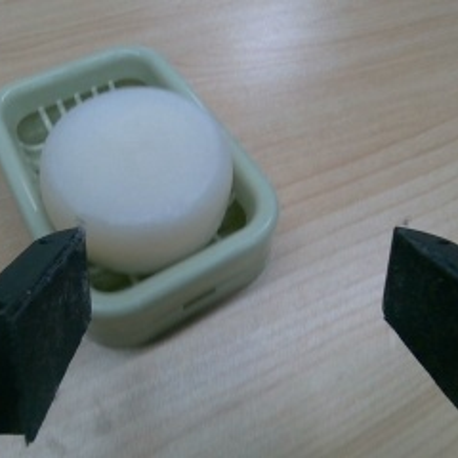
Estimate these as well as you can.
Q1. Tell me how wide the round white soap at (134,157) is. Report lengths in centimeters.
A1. Around 6.4 cm.

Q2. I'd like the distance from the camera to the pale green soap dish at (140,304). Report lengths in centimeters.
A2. Around 12.8 cm.

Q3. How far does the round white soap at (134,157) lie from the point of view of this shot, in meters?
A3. Around 0.138 m.

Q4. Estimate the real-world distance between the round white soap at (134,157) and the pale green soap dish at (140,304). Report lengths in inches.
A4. Around 1.9 in.

